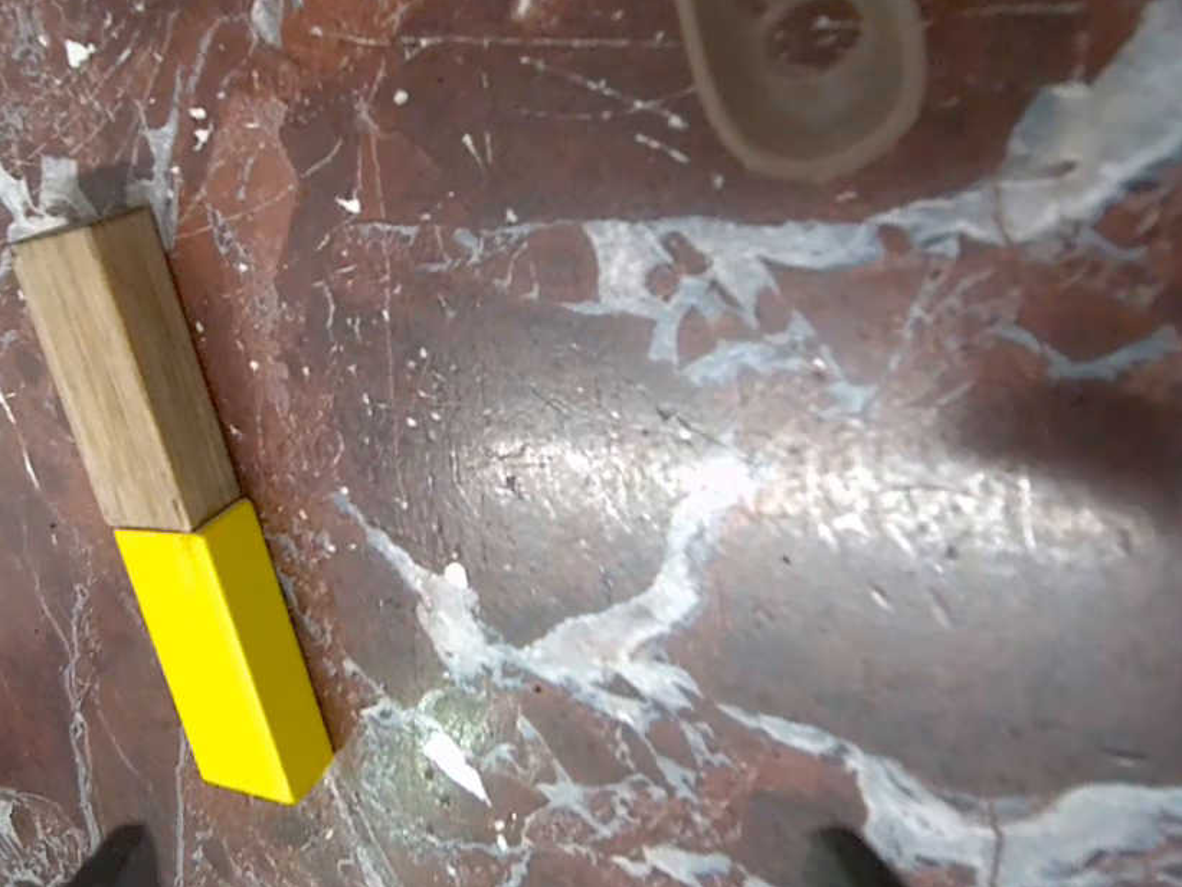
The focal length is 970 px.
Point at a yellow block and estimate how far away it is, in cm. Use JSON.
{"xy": [226, 648], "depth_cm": 20.0}
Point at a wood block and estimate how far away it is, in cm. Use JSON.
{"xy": [124, 382], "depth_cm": 18.9}
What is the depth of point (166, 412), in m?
0.190
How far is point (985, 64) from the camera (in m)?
0.108
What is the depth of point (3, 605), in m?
0.282
